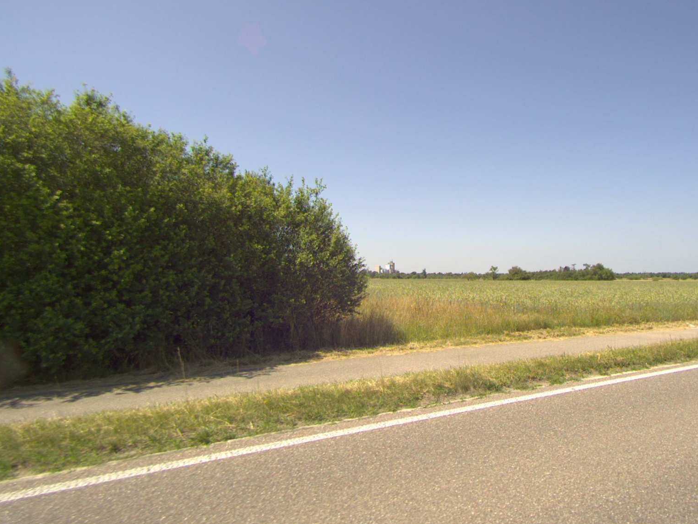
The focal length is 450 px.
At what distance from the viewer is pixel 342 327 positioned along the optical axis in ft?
40.3

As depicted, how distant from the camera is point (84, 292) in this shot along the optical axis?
8.67m

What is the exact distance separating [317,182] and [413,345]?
499 centimetres

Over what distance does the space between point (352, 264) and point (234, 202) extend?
386 centimetres

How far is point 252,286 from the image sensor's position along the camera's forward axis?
11.3 meters

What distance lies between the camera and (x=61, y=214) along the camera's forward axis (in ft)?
27.7

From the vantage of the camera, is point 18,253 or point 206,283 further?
point 206,283

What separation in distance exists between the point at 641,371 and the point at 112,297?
356 inches

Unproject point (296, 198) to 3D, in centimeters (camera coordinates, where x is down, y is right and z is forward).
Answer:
(-172, -147, 1289)

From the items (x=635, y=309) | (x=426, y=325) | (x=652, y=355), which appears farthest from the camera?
(x=635, y=309)

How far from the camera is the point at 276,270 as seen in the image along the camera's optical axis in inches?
469

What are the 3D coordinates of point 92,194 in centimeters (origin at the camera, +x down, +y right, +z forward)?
(-128, -507, 935)

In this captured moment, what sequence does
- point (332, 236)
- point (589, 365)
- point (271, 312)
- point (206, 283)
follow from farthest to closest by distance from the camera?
1. point (332, 236)
2. point (271, 312)
3. point (206, 283)
4. point (589, 365)

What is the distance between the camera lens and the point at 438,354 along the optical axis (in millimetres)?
10589

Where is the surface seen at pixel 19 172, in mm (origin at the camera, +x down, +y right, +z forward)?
(-1511, -5785, 8370)

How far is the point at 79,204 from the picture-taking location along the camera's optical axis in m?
8.58

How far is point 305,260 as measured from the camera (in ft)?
37.5

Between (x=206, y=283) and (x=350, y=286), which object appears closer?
(x=206, y=283)

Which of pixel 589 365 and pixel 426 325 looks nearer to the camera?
pixel 589 365

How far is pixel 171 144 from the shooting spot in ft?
35.6

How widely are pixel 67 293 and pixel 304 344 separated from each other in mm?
5236

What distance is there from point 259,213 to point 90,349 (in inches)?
180

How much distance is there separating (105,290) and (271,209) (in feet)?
16.9
